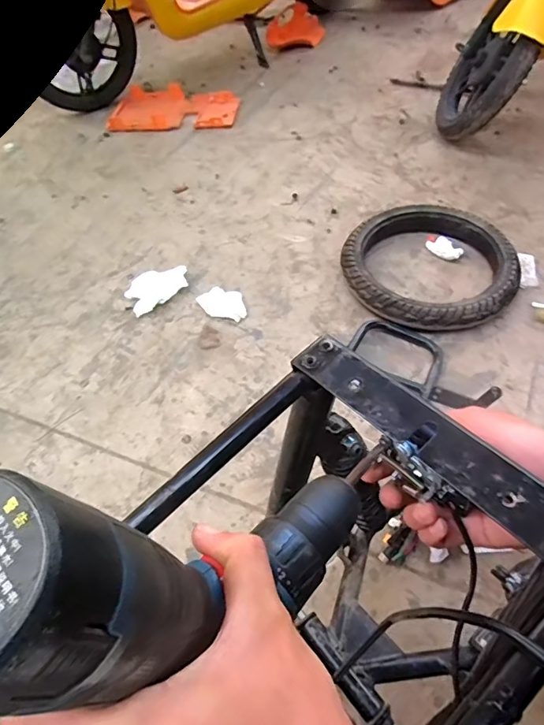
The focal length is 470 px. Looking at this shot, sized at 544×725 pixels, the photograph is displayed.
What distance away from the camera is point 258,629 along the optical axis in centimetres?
17.9

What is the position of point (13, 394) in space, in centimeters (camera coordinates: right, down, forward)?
(-50.7, 6.3, 92.0)

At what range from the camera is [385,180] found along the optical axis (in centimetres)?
123.8

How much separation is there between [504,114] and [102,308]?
4.290ft

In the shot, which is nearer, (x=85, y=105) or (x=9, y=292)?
(x=9, y=292)

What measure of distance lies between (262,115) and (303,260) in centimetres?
71.1

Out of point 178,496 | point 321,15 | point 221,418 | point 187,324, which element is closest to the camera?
point 178,496

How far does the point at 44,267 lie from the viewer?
3.703 ft

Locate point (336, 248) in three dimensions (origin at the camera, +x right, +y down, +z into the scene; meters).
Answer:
(0.151, -0.268, 1.101)

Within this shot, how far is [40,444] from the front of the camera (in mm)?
848

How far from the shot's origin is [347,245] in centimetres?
102.6

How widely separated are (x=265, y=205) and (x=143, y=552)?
115.6cm

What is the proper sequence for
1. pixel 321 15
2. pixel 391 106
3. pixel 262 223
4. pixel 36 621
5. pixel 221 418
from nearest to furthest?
pixel 36 621
pixel 221 418
pixel 262 223
pixel 391 106
pixel 321 15

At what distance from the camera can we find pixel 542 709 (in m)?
0.593

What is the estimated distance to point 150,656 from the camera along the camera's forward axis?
142 mm

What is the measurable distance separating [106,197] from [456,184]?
3.059 feet

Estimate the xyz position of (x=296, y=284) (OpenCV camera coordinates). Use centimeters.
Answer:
(5.3, -17.1, 103.5)

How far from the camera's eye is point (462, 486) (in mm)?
251

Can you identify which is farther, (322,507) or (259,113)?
(259,113)

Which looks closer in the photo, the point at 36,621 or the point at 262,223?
the point at 36,621

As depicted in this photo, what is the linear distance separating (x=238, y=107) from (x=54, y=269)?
0.847 m

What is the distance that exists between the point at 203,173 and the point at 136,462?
874mm

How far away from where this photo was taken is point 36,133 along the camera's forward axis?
151.6 centimetres
